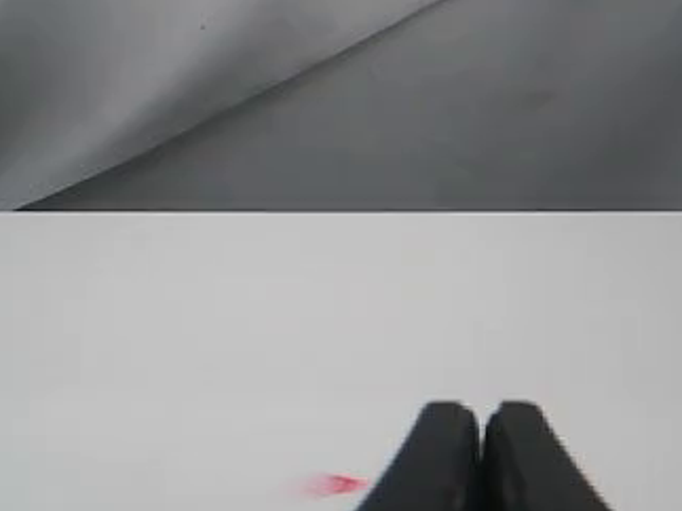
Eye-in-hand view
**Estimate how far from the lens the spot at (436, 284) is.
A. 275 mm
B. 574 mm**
B

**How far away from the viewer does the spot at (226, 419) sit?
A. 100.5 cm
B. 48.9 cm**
B

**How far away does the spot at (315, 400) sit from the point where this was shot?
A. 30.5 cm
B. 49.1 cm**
B

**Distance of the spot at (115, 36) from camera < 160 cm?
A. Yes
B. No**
A

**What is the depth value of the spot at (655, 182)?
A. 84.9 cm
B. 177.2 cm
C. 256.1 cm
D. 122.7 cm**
A

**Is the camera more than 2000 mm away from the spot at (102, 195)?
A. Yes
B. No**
B

